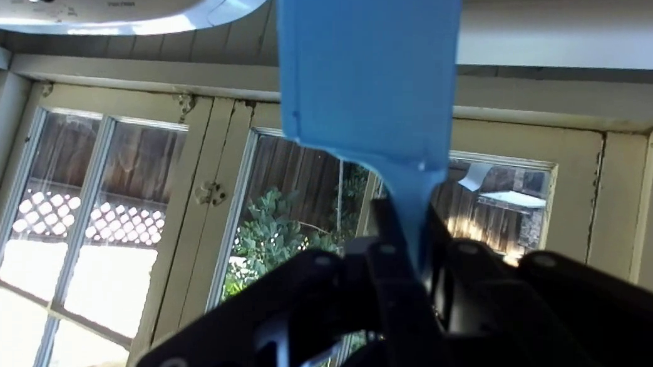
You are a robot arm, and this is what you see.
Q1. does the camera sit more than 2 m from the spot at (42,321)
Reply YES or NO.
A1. NO

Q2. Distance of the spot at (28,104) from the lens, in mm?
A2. ~1143 mm

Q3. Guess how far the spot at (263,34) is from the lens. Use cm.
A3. ~85.4 cm

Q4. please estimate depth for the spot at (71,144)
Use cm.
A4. ~107.6 cm

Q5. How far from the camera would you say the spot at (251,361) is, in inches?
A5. ~3.4 in

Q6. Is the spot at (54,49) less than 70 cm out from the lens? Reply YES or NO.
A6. NO

